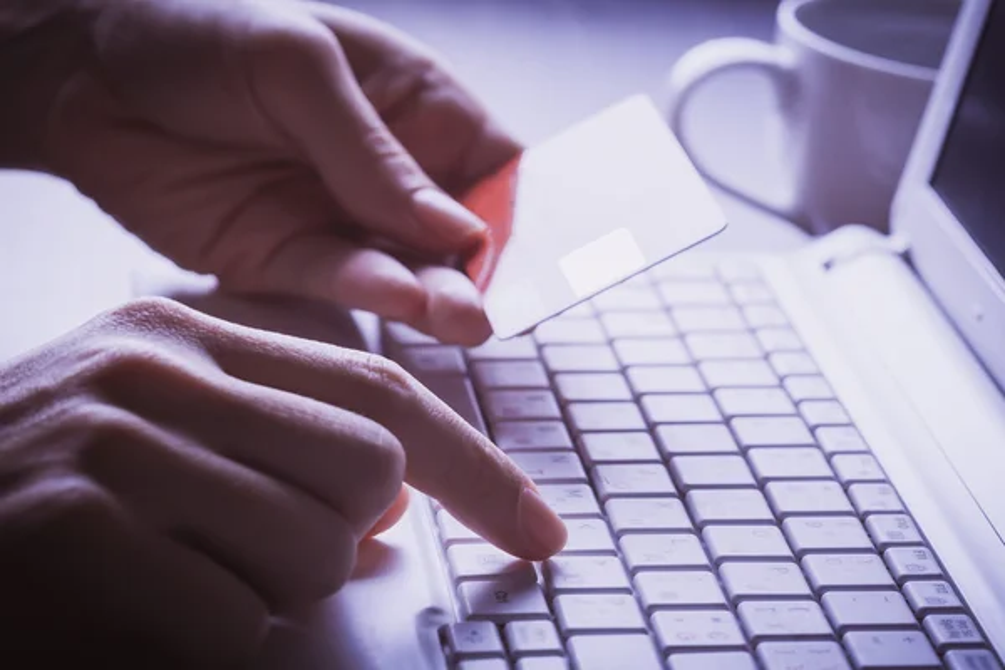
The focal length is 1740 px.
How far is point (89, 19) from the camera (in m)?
0.51
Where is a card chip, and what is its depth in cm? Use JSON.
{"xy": [602, 262], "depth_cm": 45.9}
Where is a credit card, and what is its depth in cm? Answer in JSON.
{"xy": [585, 213], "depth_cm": 47.6}
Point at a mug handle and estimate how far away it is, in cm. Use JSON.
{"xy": [711, 67], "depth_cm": 56.3}
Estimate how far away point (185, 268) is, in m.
0.51
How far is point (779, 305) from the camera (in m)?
0.50
